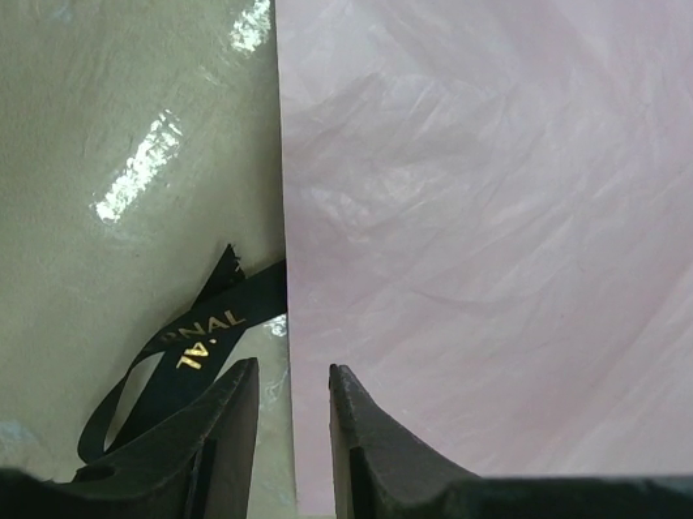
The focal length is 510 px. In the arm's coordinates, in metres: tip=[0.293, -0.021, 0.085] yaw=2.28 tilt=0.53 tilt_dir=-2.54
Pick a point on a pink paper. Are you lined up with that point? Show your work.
Pink paper: at (509, 140)
Where the gripper would land: (289, 303)
Error right in the picture ≈ 0.084 m
Error up in the picture ≈ 0.064 m
Picture right, in the arm's axes = (cos(yaw), sin(yaw)) = (cos(2.28), sin(2.28)) = (-0.651, 0.759)
Picture up, in the arm's axes = (-sin(yaw), cos(yaw)) = (-0.759, -0.651)
Move = error right × picture right + error up × picture up = 0.084 × (-0.651, 0.759) + 0.064 × (-0.759, -0.651) = (-0.103, 0.022) m
Target = tip + move = (0.293, -0.021) + (-0.103, 0.022) = (0.190, 0.001) m
Distance to move = √((-0.103)² + 0.022²) = 0.105 m
Lined up (within 0.02 m)? 0.105 ≥ 0.02, so no
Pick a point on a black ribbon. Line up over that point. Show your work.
Black ribbon: at (236, 303)
Where the gripper would land: (289, 303)
Error right in the picture ≈ -0.021 m
Error up in the picture ≈ -0.001 m
Picture right, in the arm's axes = (cos(yaw), sin(yaw)) = (cos(2.28), sin(2.28)) = (-0.651, 0.759)
Picture up, in the arm's axes = (-sin(yaw), cos(yaw)) = (-0.759, -0.651)
Move = error right × picture right + error up × picture up = -0.021 × (-0.651, 0.759) + (-0.001) × (-0.759, -0.651) = (0.014, -0.015) m
Target = tip + move = (0.293, -0.021) + (0.014, -0.015) = (0.307, -0.036) m
Distance to move = √(0.014² + (-0.015)²) = 0.021 m
Lined up before the move (within 0.02 m)? 0.021 ≥ 0.02, so no
